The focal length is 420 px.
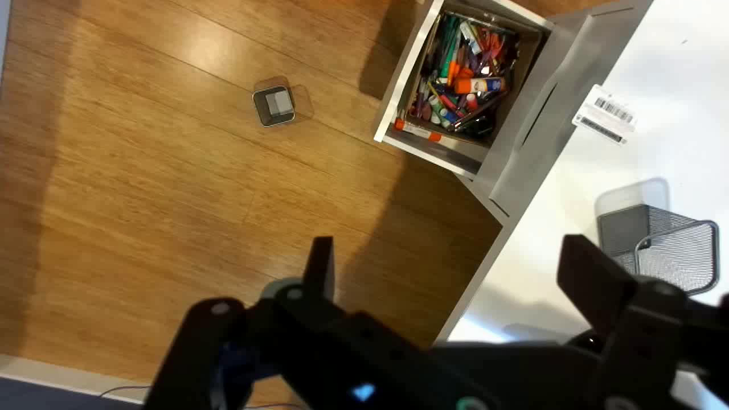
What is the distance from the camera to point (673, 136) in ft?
1.801

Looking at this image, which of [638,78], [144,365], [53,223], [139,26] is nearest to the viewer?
[638,78]

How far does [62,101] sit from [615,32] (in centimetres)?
136.7

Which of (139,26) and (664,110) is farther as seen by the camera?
(139,26)

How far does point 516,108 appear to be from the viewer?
792 millimetres

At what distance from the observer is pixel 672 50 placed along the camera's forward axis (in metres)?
0.513

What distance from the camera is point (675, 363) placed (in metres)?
0.083

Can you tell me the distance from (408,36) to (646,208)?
0.825 meters

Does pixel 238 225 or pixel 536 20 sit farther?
pixel 238 225

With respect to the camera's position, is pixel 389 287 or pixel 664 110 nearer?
pixel 664 110

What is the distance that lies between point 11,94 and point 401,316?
137.4 cm

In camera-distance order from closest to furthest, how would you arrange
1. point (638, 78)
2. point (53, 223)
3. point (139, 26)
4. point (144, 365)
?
1. point (638, 78)
2. point (139, 26)
3. point (53, 223)
4. point (144, 365)

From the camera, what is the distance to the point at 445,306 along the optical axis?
1.491 metres

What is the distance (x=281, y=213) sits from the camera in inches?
53.13

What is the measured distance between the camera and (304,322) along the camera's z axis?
4.08 inches

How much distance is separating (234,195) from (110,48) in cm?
52.4

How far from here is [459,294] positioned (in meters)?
1.479

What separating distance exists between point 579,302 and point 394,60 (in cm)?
115.7

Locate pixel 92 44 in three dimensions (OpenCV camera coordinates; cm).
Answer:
(-75.7, -45.1, 115.5)

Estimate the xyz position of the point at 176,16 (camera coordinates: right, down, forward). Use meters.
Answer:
(-0.517, -0.523, 1.139)

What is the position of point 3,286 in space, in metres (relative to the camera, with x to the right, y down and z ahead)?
(-1.206, 0.262, 1.391)

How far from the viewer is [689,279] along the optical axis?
0.541 meters

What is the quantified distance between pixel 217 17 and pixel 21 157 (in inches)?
28.83
